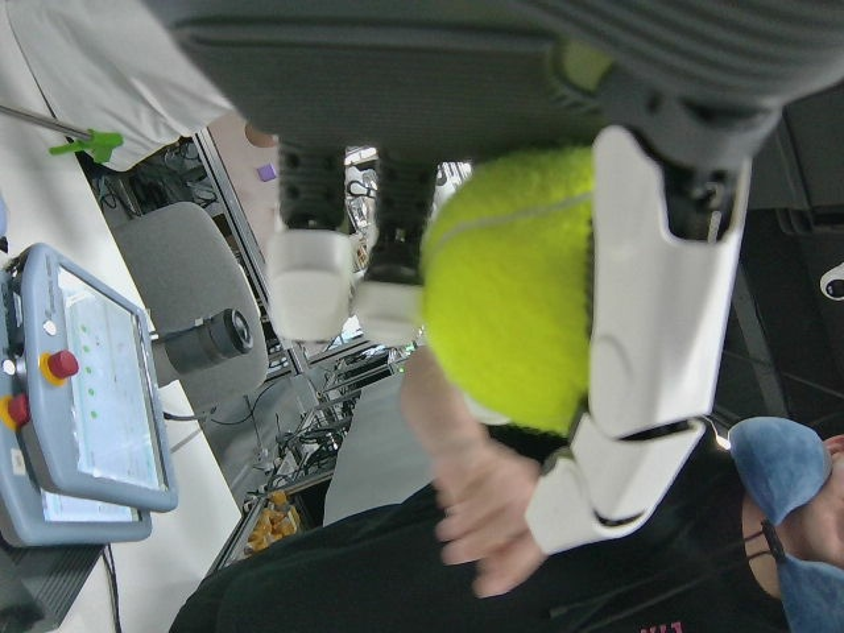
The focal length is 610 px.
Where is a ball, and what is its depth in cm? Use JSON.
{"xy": [508, 244], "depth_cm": 10.6}
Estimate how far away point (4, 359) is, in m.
0.55
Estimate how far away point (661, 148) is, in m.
0.07
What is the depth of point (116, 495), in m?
0.61
